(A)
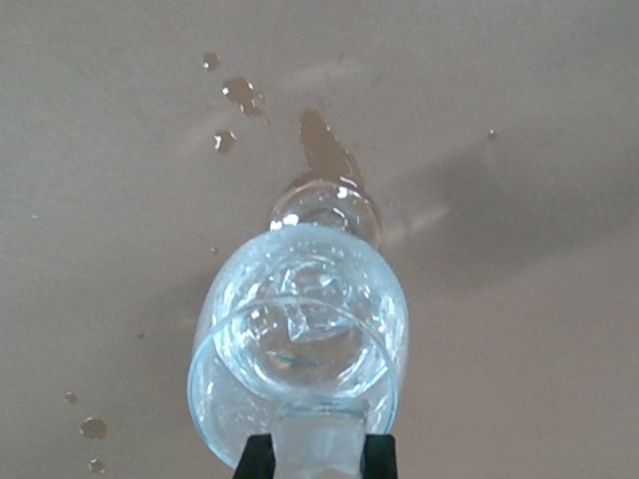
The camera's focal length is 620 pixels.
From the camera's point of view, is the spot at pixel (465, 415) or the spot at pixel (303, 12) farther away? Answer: I think the spot at pixel (465, 415).
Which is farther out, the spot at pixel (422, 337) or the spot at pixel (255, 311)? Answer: The spot at pixel (422, 337).
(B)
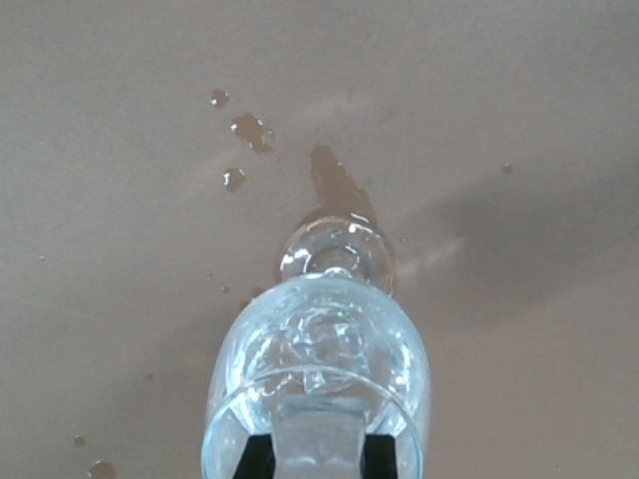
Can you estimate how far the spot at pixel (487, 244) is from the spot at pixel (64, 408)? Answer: Looks like 28.5 centimetres.
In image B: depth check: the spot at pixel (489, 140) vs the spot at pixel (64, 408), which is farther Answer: The spot at pixel (64, 408) is the farther one.
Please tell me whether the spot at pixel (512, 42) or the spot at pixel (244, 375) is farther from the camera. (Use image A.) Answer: That's the spot at pixel (512, 42).
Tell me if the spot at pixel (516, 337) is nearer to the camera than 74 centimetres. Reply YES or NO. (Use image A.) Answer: YES
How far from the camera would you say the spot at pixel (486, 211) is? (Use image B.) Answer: It's about 35.2 centimetres away.
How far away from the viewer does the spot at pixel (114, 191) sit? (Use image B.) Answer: Estimated at 36.7 centimetres.
